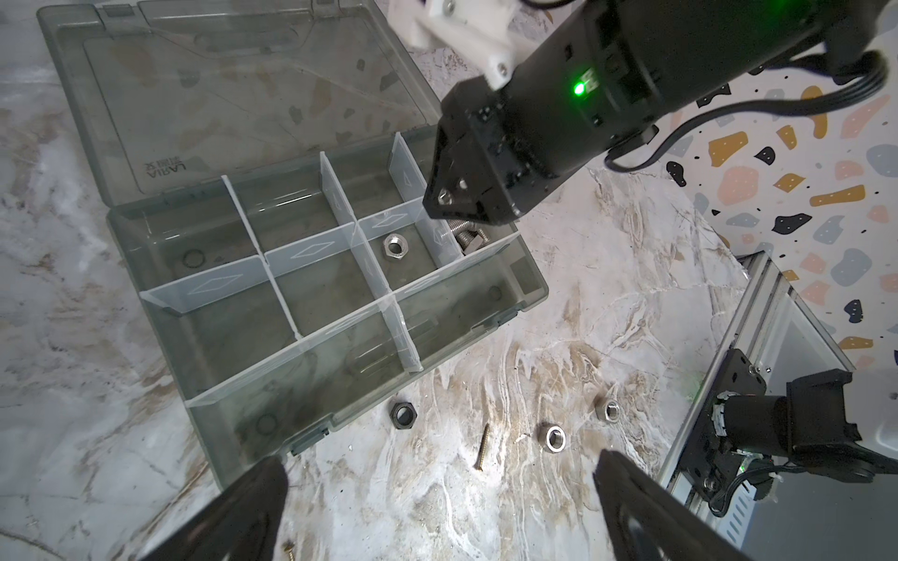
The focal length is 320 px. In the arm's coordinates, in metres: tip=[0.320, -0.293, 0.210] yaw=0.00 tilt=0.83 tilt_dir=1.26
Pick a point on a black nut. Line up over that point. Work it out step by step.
Black nut: at (403, 413)
Where the gripper would land: (367, 432)
Gap right in the picture ≈ 0.031 m
Gap up in the picture ≈ 0.014 m
Picture right, in the arm's axes = (cos(yaw), sin(yaw)) = (cos(0.00), sin(0.00)) = (1.000, 0.000)
Picture up, in the arm's axes = (-sin(yaw), cos(yaw)) = (0.000, 1.000)
Move = gap right * picture right + gap up * picture up = 0.031 * (1.000, 0.000) + 0.014 * (0.000, 1.000) = (0.031, 0.014) m
New position = tip + move = (0.320, -0.293) + (0.031, 0.014) = (0.351, -0.279) m
Distance to move = sqrt(0.031^2 + 0.014^2) = 0.034 m
Lined up already (within 0.02 m)? 0.034 >= 0.02, so no
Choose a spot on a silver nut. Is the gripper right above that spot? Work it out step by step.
Silver nut: at (394, 242)
Where the gripper would land: (367, 432)
Gap right in the picture ≈ 0.015 m
Gap up in the picture ≈ 0.167 m
Picture right, in the arm's axes = (cos(yaw), sin(yaw)) = (cos(0.00), sin(0.00)) = (1.000, 0.000)
Picture up, in the arm's axes = (-sin(yaw), cos(yaw)) = (0.000, 1.000)
Move = gap right * picture right + gap up * picture up = 0.015 * (1.000, 0.000) + 0.167 * (0.000, 1.000) = (0.015, 0.167) m
New position = tip + move = (0.320, -0.293) + (0.015, 0.167) = (0.335, -0.126) m
Distance to move = sqrt(0.015^2 + 0.167^2) = 0.168 m
Lined up (within 0.02 m)? 0.168 >= 0.02, so no
